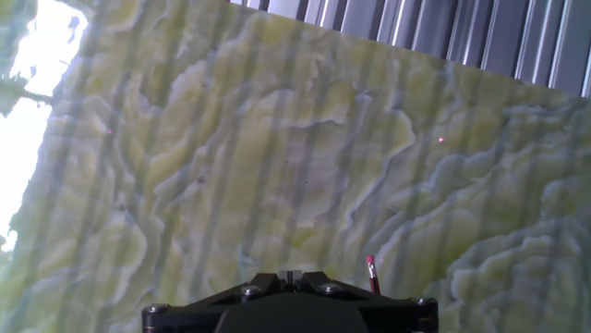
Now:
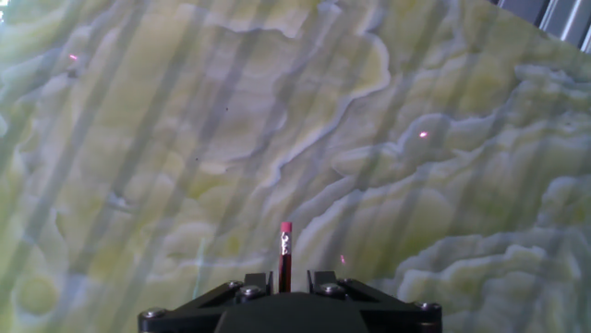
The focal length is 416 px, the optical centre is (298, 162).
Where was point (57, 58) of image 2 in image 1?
[188, 172]
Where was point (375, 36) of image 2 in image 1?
[398, 110]
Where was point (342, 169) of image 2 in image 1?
[394, 207]
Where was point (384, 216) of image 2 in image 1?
[431, 235]
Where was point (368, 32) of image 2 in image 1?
[393, 108]
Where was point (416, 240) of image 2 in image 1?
[456, 247]
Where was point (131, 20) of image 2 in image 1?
[232, 136]
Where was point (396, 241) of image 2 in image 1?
[443, 251]
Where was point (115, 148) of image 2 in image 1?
[238, 224]
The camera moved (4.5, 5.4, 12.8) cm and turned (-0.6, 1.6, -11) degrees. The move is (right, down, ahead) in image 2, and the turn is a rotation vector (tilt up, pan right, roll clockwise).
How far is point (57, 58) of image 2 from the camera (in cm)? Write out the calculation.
In image 1: (188, 172)
Lens distortion: small
With the camera's turn undone = (188, 172) rotated by (0.6, -1.6, 11) degrees = (176, 145)
Disparity in x = 176 - 57 = 119 px
Pixels from centre = 176 - 298 = -122 px
Depth = (focal length * move right - pixels from centre * move ahead) / disparity = (416 * 4.5 - (-122) * 12.8) / 119 = (1872 - (-1561.6)) / 119 = 3433.6 / 119 = 28.9 cm
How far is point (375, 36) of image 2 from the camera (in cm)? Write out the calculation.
In image 1: (398, 110)
Lens distortion: small
With the camera's turn undone = (398, 110) rotated by (0.6, -1.6, 11) degrees = (394, 125)
Disparity in y = 125 - 36 = 89 px
Pixels from centre = 125 - 162 = -37 px
Depth = (focal length * move down - pixels from centre * move ahead) / disparity = (416 * 5.4 - (-37) * 12.8) / 89 = (2246.4 - (-473.6)) / 89 = 2720 / 89 = 30.6 cm
